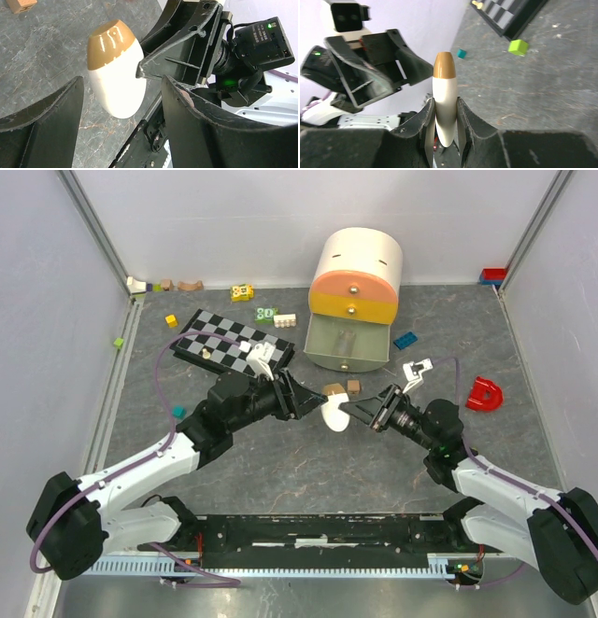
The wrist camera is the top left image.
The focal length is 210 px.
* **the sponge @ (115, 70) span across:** 4.3 centimeters
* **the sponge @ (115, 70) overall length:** 9.5 centimeters
